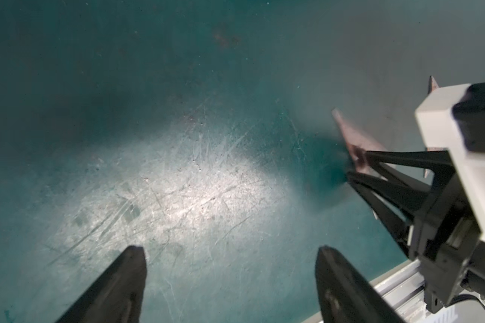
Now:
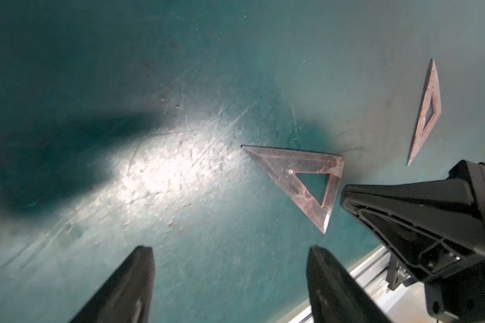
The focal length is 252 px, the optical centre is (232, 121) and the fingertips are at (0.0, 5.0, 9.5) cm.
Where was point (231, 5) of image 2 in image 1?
[236, 53]
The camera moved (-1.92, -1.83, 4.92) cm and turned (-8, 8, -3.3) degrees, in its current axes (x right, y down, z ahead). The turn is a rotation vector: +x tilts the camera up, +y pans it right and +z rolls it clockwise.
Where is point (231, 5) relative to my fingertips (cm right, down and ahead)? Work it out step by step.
Match in image 1: (236, 53)
Lens distortion: small
Corrected for the turn = (236, 53) rotated by (8, -8, 3.3) degrees = (205, 12)
Parallax in x = 205 - 231 = -26 px
Pixels from centre = 205 - 232 = -27 px
Depth = (focal length · move right - pixels from centre · move ahead) / parallax = (252 · (-1.92) - (-27) · 4.92) / (-26) = (-483.84 - (-132.84)) / (-26) = -351 / (-26) = 13.5 cm
Right of the camera ≈ 0.0 cm
Down from the camera ≈ -5.8 cm
From the fingertips = (right, down, depth) - fingertips = (0.0, -5.8, 13.5) - (0.0, 5.0, 9.5) = (0.0, -10.8, 4.0) cm
If I closed now, would that point be between the fingertips? no
